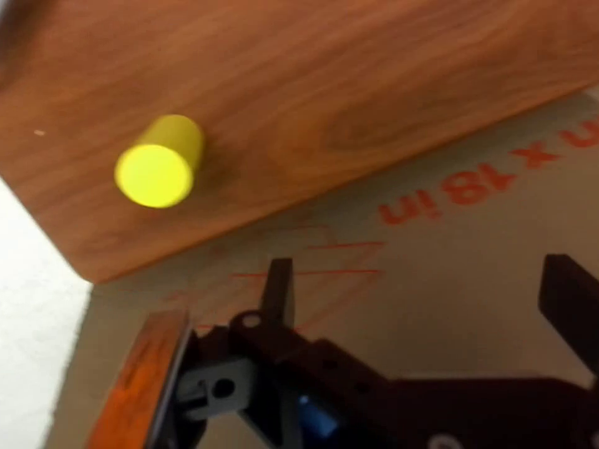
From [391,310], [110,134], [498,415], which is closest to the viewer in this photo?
[498,415]

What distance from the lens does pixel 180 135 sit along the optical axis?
235 millimetres

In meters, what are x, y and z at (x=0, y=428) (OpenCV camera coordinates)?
(-0.879, 0.603, 1.436)

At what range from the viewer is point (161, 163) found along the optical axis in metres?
0.21

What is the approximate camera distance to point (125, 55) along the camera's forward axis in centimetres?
23.9

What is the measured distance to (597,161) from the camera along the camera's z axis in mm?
250

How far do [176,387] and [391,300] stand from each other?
0.15m

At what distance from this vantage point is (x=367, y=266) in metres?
0.26

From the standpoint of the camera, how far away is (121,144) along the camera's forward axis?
26.0cm

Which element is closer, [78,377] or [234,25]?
[234,25]

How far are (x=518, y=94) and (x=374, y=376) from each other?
227mm

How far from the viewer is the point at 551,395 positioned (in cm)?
8.7

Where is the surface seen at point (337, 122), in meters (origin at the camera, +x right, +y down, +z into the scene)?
(0.022, -0.058, 0.259)

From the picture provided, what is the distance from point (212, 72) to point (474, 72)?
0.468ft

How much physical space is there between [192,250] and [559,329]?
0.837ft

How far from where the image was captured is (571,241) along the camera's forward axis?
220mm

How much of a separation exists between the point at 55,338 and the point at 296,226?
1.21 m

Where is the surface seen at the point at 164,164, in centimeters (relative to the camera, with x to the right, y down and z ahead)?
(-6.1, -2.7, 21.5)

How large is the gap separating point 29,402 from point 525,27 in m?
1.59

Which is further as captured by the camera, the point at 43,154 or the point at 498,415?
the point at 43,154

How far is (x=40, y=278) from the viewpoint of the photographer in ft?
3.90

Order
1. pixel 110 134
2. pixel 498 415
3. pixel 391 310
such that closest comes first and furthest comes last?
1. pixel 498 415
2. pixel 391 310
3. pixel 110 134

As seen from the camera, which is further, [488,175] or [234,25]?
[488,175]
